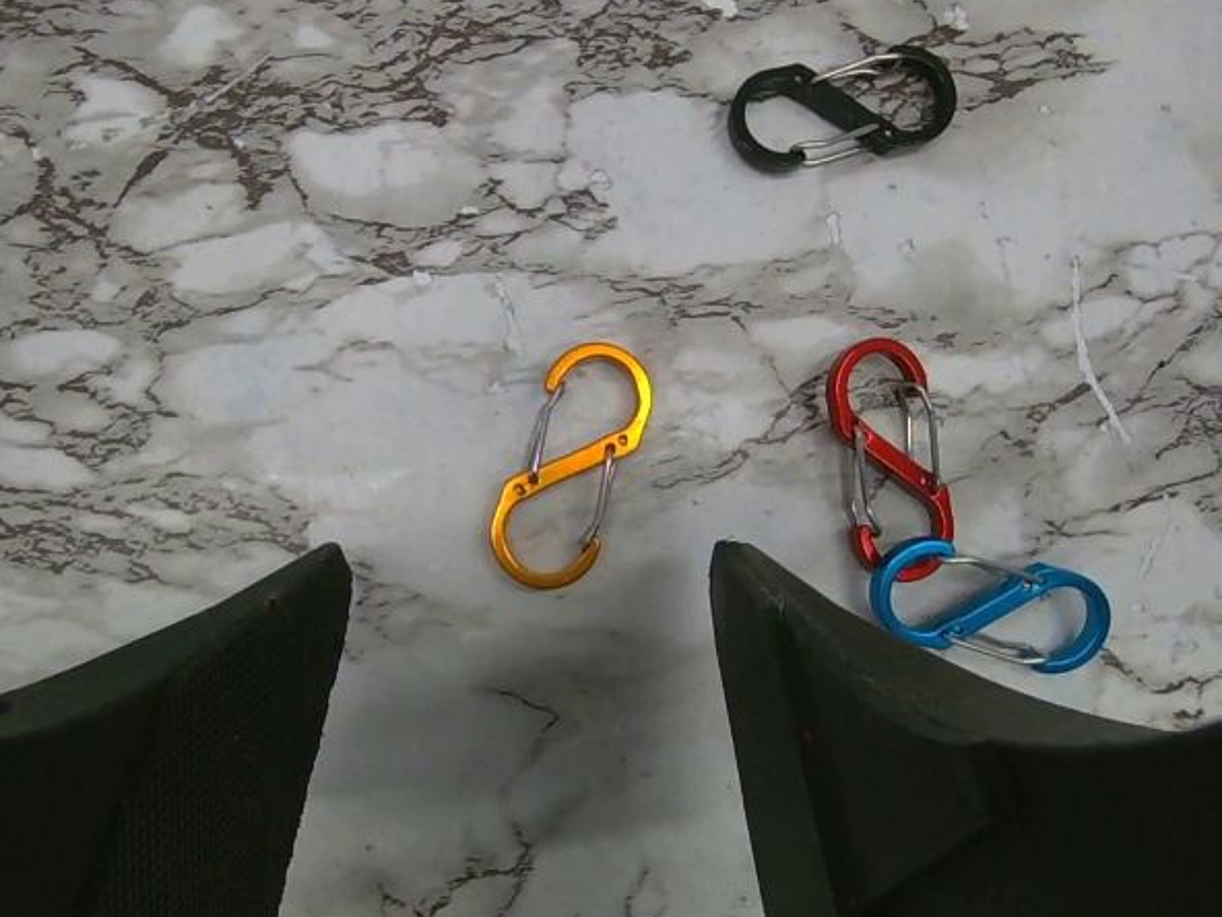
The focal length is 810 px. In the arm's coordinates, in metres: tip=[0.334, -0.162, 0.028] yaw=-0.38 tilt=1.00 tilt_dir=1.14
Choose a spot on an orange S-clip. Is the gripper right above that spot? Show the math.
Orange S-clip: pixel (570, 465)
Spot straight below the gripper: (527, 561)
Gap right in the image ≈ 0.009 m
Gap up in the image ≈ 0.019 m
Image right, in the arm's axes = (cos(yaw), sin(yaw)) = (cos(-0.38), sin(-0.38)) = (0.929, -0.371)
Image up, in the arm's axes = (-sin(yaw), cos(yaw)) = (0.371, 0.929)
Move = gap right × image right + gap up × image up = 0.009 × (0.929, -0.371) + 0.019 × (0.371, 0.929) = (0.015, 0.014) m
Target = tip + move = (0.334, -0.162) + (0.015, 0.014) = (0.349, -0.148) m
Length of the move = √(0.015² + 0.014²) = 0.021 m
Lined up (within 0.02 m)? 0.021 ≥ 0.02, so no
